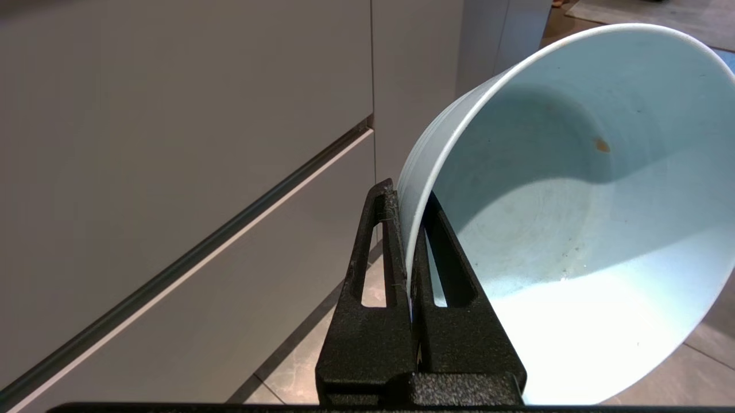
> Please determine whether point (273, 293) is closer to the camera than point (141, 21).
No.
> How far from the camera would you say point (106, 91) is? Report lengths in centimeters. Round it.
29 cm.
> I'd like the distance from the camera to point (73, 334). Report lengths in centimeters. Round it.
35 cm.
